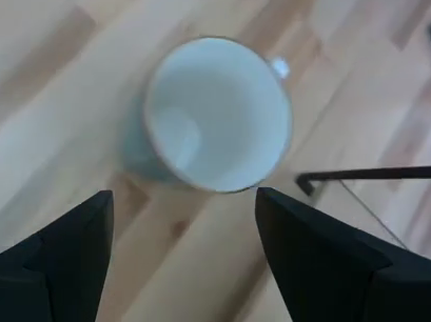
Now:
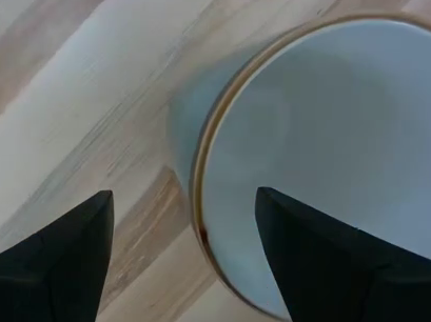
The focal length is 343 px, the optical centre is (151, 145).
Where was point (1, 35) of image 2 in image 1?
[2, 78]
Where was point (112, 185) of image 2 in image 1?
[79, 184]
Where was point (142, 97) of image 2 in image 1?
[100, 120]
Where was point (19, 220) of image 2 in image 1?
[6, 214]
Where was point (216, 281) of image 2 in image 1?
[163, 262]
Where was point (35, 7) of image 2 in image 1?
[27, 61]
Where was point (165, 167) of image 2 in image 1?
[118, 170]
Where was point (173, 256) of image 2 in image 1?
[128, 241]
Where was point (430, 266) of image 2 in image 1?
on the gripper
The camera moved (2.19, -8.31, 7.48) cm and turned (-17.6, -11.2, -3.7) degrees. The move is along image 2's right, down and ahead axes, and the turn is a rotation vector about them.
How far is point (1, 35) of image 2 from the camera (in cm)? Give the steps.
Same point in image 1: (2, 78)
Lens distortion: small
With the camera's turn undone = (2, 78) rotated by (17.6, 11.2, 3.7) degrees = (73, -42)
Parallax in y = -42 − 35 = -77 px
Pixels from centre = -42 − 145 = -187 px
Depth = (focal length × move down − pixels from centre × move ahead) ÷ parallax = (343 × (-8.31) − (-187) × 7.48) ÷ (-77) = (-2850.33 − (-1398.76)) ÷ (-77) = -1451.57 ÷ (-77) = 18.9 cm
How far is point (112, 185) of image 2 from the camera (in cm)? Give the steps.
Same point in image 1: (79, 184)
Lens distortion: small
With the camera's turn undone = (79, 184) rotated by (17.6, 11.2, 3.7) degrees = (148, 75)
Parallax in y = 75 − 185 = -110 px
Pixels from centre = 75 − 145 = -70 px
Depth = (focal length × move down − pixels from centre × move ahead) ÷ parallax = (343 × (-8.31) − (-70) × 7.48) ÷ (-110) = (-2850.33 − (-523.6)) ÷ (-110) = -2326.73 ÷ (-110) = 21.2 cm
